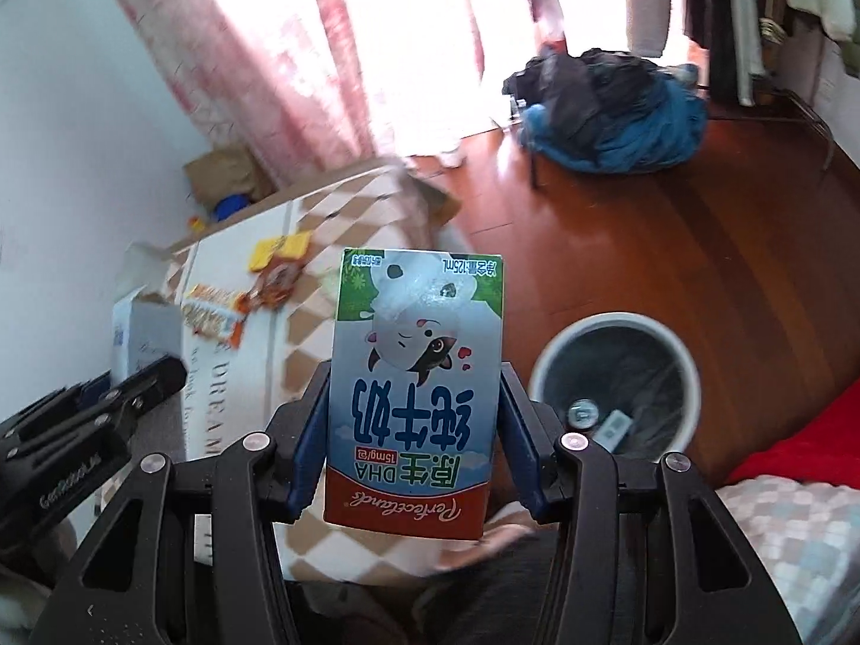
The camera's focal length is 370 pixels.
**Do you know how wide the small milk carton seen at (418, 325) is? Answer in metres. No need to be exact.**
0.05 m.

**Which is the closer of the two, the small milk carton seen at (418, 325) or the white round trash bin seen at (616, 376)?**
The small milk carton.

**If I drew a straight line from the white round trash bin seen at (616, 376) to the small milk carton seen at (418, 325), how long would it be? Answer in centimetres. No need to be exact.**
61 cm.

